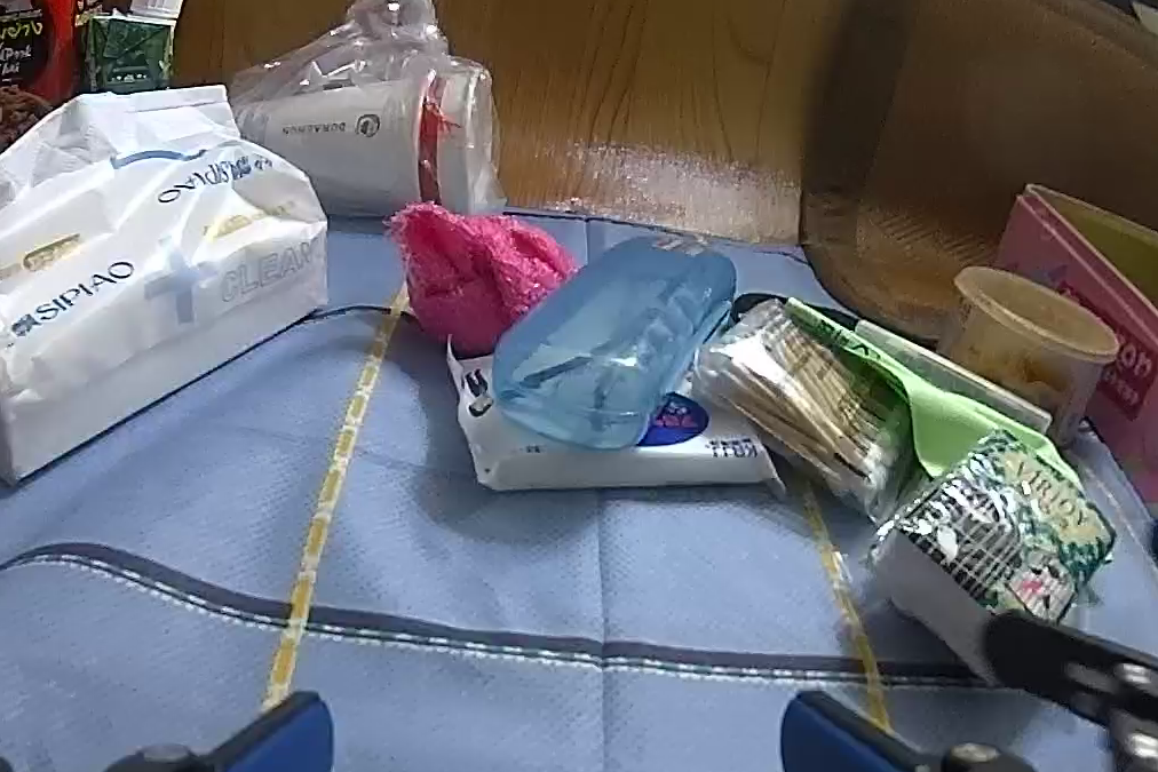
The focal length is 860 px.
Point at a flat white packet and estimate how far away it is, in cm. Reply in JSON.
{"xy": [617, 464], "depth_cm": 26.6}
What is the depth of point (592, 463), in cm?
26.4
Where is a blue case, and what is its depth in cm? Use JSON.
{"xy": [611, 345], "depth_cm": 25.8}
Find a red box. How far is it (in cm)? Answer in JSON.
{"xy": [16, 31], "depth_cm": 31.2}
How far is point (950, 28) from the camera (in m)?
0.449
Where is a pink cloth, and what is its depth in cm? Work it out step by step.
Position in the image: (474, 271)
Edges: (411, 314), (511, 217)
Size in pixels = √((511 − 411)² + (314 − 217)²) = 139 px
Physical size ≈ 5.3 cm
Depth = focal length × physical size ÷ size in pixels = 860 × 5.3 ÷ 139 = 32.8 cm
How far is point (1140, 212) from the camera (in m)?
0.504
